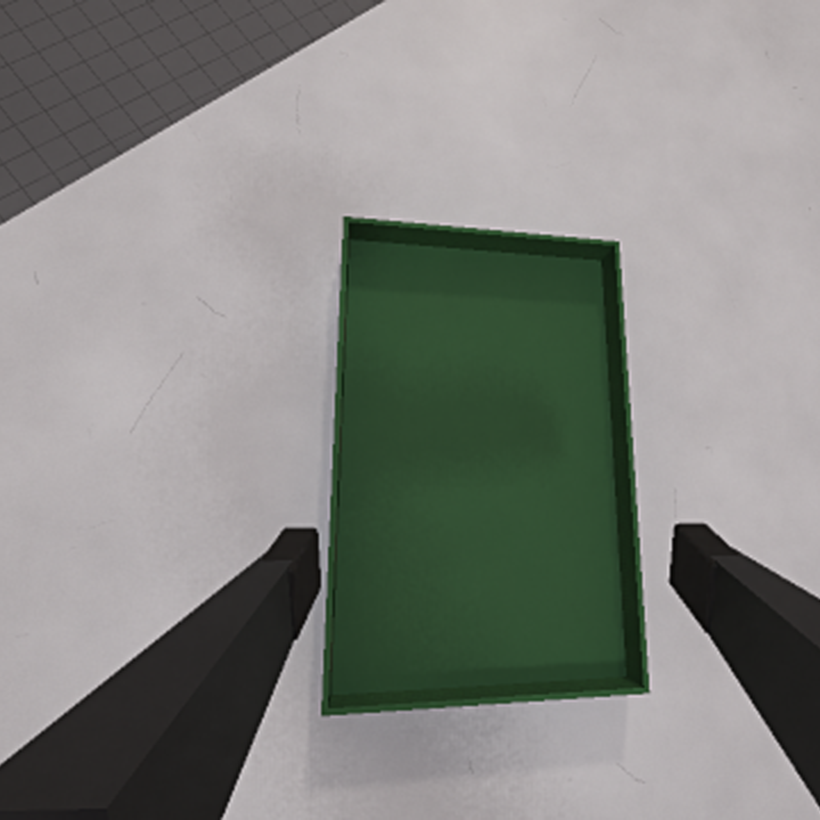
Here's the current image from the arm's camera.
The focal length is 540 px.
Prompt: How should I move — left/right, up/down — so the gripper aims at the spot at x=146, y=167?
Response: The move is 139 millimetres to the left and 117 millimetres up.

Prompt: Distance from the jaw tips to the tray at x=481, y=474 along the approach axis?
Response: Close to 85 millimetres.

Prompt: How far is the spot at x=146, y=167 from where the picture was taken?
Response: Close to 225 millimetres.

